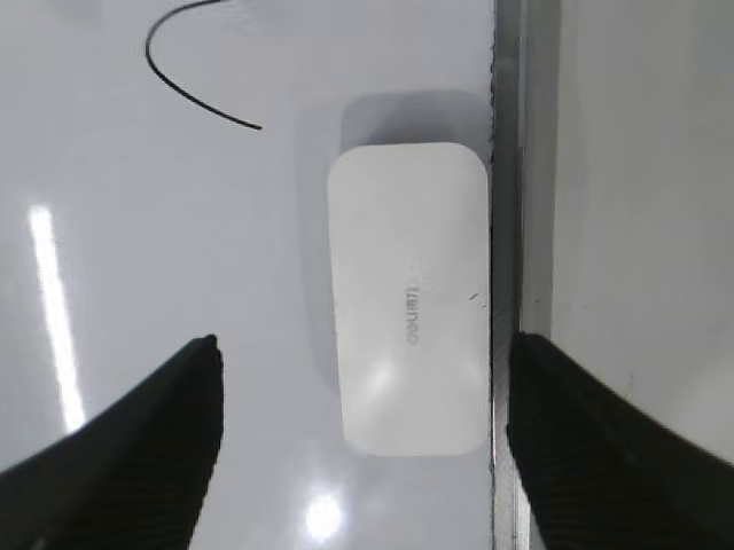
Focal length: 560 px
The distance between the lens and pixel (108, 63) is 23.5 cm.
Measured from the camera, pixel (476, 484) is 26.7 cm away.
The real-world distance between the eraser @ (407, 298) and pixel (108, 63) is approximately 15.9 cm.
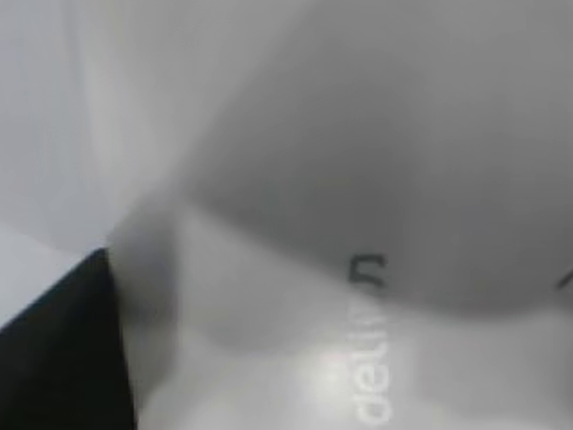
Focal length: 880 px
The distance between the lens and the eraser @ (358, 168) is 9.9 cm.
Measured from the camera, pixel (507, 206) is 9.8 cm away.
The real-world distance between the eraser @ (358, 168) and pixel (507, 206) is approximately 1.7 cm.
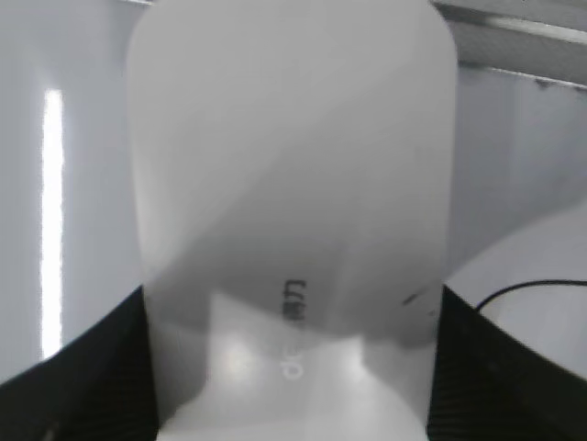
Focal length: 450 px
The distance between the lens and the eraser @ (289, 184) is 8.2 cm.
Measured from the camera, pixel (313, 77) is 7.8 cm away.
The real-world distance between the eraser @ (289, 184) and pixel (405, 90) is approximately 2.6 cm.
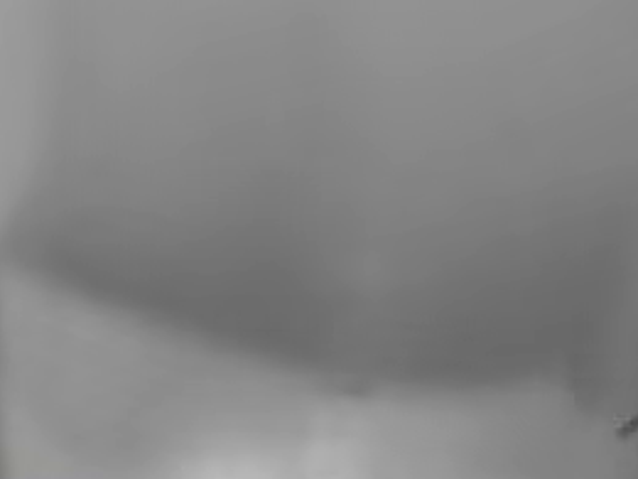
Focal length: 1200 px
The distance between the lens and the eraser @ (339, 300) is 8.4 cm.
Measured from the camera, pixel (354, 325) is 8.5 cm away.
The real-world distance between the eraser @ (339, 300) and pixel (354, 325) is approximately 0.2 cm.
